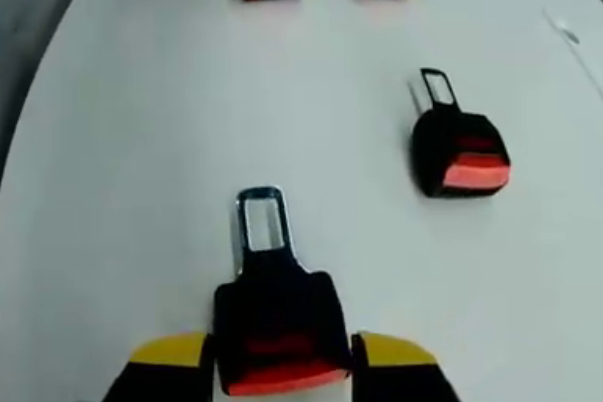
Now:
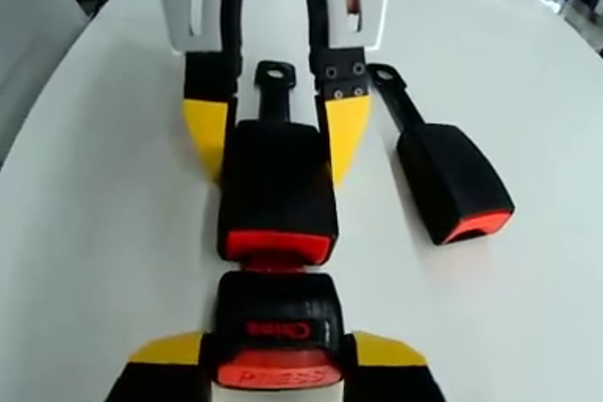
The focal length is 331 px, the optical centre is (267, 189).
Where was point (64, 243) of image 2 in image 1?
[130, 17]
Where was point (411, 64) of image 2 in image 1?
out of view
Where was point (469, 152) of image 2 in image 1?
out of view
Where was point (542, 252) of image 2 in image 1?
[461, 21]
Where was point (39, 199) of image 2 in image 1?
[107, 6]
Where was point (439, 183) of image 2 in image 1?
out of view
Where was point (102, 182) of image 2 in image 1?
out of view
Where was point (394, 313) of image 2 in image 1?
[342, 23]
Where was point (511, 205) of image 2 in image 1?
out of view
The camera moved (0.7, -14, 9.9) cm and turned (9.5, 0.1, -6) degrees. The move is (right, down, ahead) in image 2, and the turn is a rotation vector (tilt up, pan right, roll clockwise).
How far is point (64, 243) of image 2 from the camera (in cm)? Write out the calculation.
Same point in image 1: (130, 17)
Lens distortion: too large to triangulate
Estimated depth ≈ 14.7 cm
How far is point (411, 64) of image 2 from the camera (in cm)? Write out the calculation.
Same point in image 1: out of view, so can't triangulate
Estimated depth ≈ 26.5 cm
